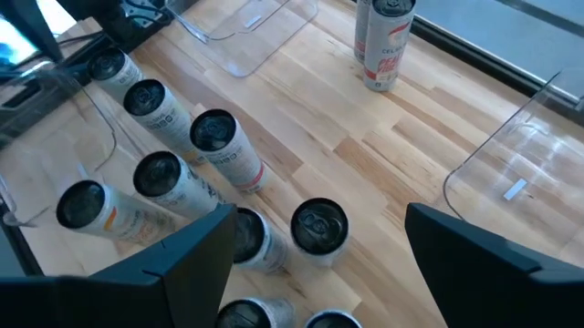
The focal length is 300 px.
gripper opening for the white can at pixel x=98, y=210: 0.053 m
